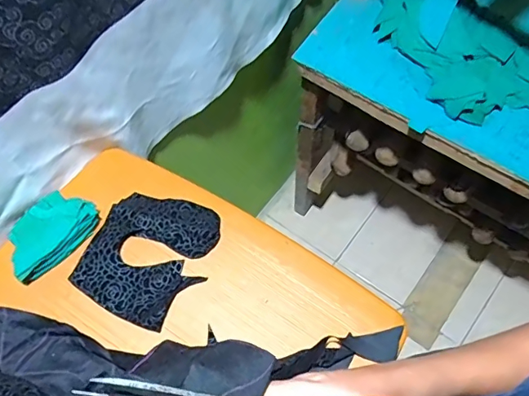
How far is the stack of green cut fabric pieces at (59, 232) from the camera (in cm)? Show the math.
Opposite edges: (14, 275), (92, 203)
Actual size ≈ 13.0 cm
Size in the image = sqrt((92 - 14)^2 + (275 - 203)^2) = 106 px
Focal length ≈ 470 px
Depth = focal length * actual size / size in the image = 470 * 13.0 / 106 = 57.6 cm
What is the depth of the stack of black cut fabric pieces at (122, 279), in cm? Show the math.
Opposite edges: (188, 201), (117, 317)
Actual size ≈ 16.5 cm
Size in the image = sqrt((188 - 117)^2 + (317 - 201)^2) = 136 px
Depth = focal length * actual size / size in the image = 470 * 16.5 / 136 = 57.0 cm
